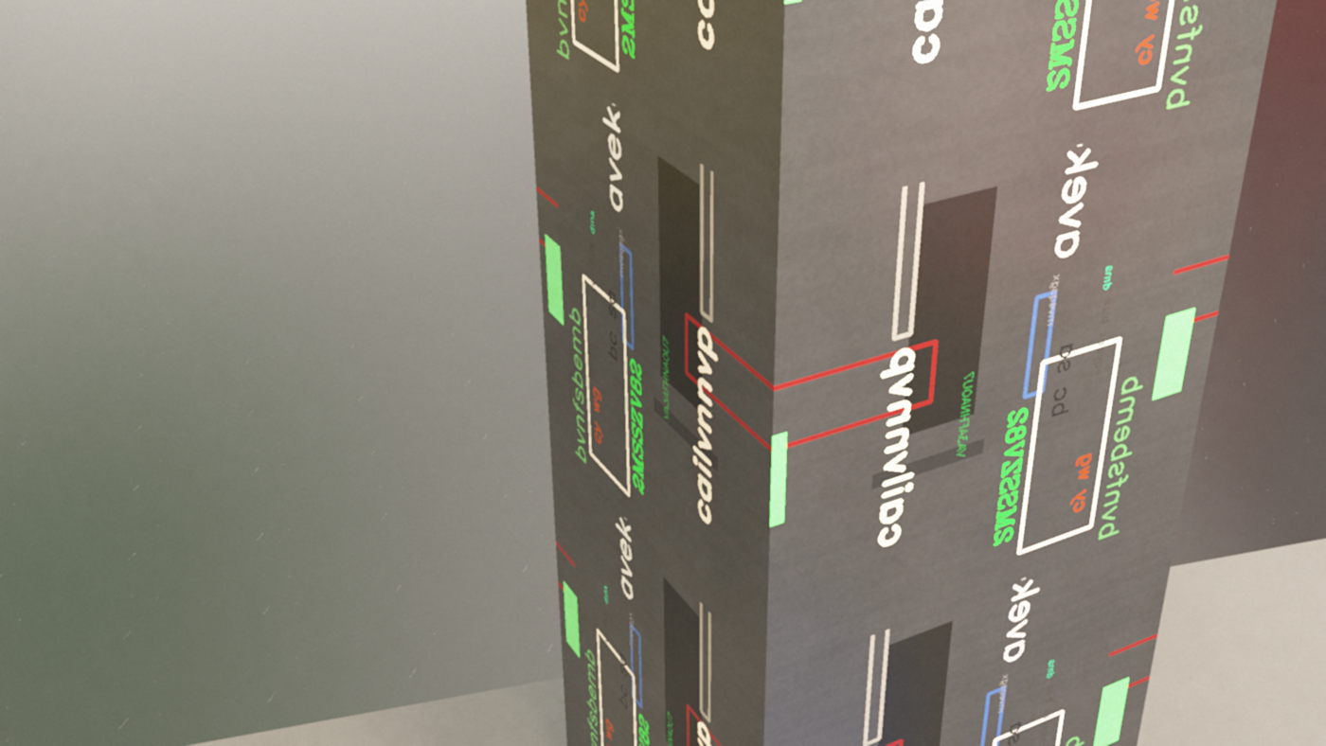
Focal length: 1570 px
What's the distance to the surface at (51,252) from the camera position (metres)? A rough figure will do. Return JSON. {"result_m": 2.64}
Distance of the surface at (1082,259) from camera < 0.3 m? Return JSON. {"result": true}
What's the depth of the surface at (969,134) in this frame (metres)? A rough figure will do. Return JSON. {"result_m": 0.18}
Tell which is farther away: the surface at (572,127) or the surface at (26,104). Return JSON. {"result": "surface at (26,104)"}
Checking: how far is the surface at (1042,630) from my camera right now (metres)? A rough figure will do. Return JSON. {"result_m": 0.23}
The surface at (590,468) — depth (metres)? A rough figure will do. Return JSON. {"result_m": 0.25}
